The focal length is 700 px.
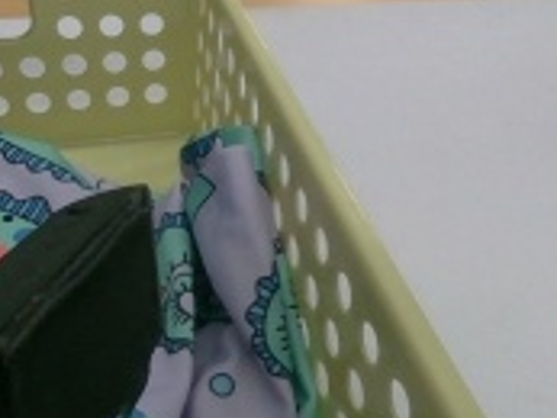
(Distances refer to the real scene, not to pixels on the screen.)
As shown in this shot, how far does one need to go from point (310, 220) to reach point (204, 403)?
0.164 ft

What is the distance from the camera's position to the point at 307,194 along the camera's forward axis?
17.1 centimetres

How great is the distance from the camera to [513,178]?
30.5 cm

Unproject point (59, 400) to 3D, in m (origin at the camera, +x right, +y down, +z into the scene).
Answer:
(-0.021, 0.019, 0.073)

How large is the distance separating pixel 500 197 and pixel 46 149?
0.180 meters

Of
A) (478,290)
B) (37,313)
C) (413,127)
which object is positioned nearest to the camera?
(37,313)

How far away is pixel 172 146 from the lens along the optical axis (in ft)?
0.990

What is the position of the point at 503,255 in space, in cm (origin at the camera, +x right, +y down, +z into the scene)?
(8.9, 1.8, 26.6)

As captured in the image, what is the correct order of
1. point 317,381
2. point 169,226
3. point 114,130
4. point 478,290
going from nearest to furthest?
point 317,381 → point 169,226 → point 478,290 → point 114,130

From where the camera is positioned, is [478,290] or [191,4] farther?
[191,4]

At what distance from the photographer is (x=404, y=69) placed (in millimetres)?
374

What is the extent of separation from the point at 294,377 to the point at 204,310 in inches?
1.30

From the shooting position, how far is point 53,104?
0.945ft

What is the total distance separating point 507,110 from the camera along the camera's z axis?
0.348 metres

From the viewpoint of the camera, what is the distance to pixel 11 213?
8.87 inches

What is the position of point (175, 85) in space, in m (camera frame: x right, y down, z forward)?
(-0.041, -0.051, 0.294)

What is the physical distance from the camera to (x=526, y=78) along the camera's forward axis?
377 mm

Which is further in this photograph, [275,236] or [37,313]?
[275,236]

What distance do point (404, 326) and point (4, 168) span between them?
0.156m

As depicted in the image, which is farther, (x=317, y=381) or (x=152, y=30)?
(x=152, y=30)

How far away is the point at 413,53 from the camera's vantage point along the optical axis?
1.279 ft

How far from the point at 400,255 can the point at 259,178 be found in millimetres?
90

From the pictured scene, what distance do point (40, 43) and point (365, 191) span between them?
0.138 meters
